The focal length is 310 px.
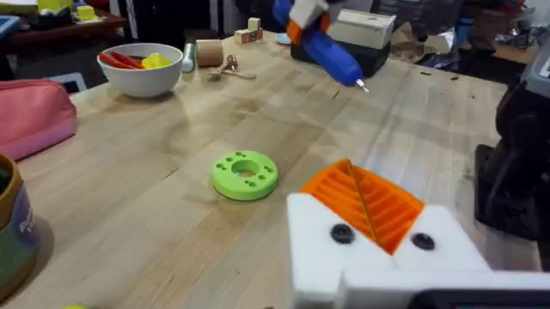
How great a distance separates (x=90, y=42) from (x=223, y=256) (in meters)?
3.704

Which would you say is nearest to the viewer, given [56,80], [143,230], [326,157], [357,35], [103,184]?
[143,230]

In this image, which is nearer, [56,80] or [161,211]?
[161,211]

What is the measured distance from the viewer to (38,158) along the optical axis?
1.452 feet

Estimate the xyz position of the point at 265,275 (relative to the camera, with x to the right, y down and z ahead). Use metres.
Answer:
(-0.008, 0.120, 0.318)

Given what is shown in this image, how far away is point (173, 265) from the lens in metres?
0.320

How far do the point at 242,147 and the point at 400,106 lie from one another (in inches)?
14.45

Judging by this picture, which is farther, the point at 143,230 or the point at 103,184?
the point at 103,184

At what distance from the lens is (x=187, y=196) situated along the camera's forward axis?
1.320 feet

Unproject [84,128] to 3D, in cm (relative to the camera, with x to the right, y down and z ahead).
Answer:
(-30.7, -4.8, 51.1)

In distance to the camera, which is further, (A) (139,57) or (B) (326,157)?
(A) (139,57)

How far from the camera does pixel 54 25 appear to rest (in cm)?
125.8

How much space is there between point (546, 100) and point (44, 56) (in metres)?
3.727

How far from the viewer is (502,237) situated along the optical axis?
1.262 ft

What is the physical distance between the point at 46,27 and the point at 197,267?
1387 mm

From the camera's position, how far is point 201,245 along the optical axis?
0.343 metres

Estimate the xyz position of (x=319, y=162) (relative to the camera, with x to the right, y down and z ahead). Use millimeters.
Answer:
(71, 8, 478)

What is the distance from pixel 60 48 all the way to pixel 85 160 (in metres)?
3.435

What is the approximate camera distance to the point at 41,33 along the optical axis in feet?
3.988

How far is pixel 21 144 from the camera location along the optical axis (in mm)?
429

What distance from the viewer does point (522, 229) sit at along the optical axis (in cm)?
38.5

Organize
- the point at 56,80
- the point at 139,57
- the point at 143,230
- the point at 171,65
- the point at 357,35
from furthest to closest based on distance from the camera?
the point at 56,80, the point at 357,35, the point at 139,57, the point at 171,65, the point at 143,230

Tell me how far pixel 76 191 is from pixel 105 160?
0.066 meters
